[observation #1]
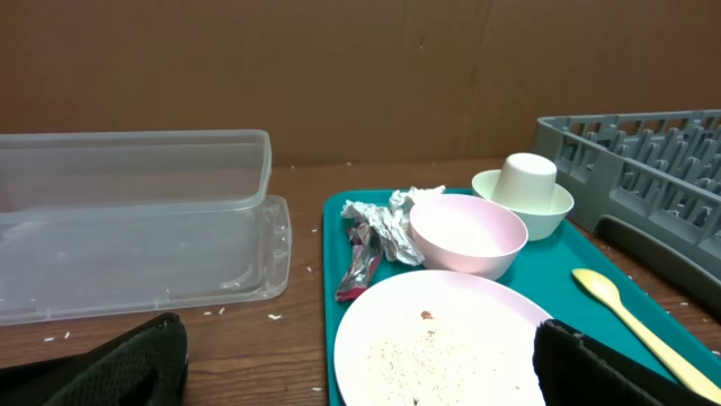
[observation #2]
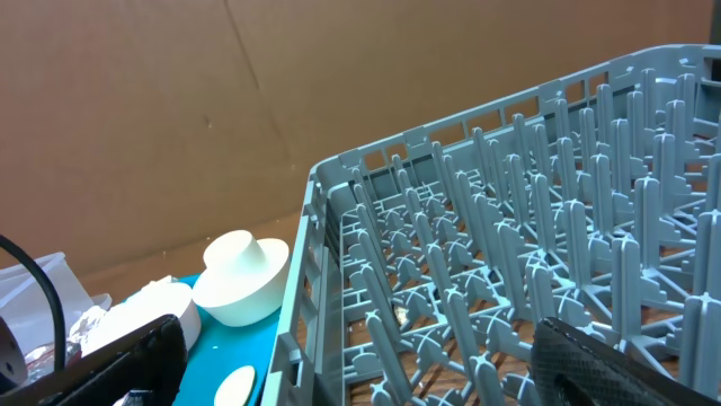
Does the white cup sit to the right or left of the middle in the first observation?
Right
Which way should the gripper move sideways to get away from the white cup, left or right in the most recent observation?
Right
